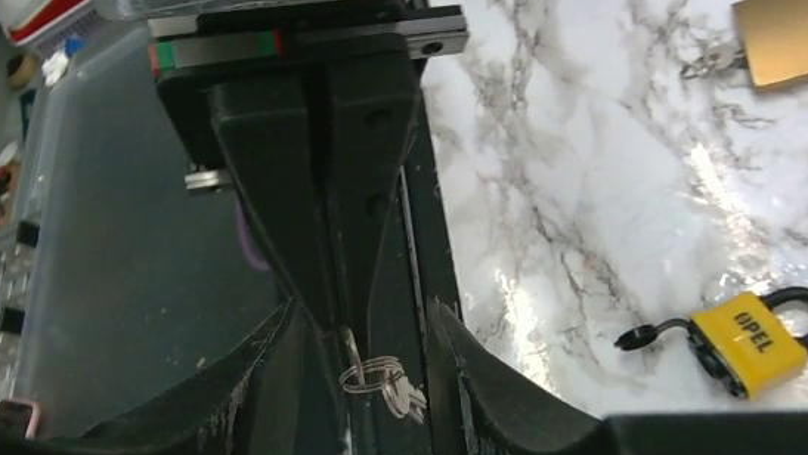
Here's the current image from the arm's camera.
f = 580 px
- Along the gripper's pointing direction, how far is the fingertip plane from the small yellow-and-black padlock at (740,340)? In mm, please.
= 66
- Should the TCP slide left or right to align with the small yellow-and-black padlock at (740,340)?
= right
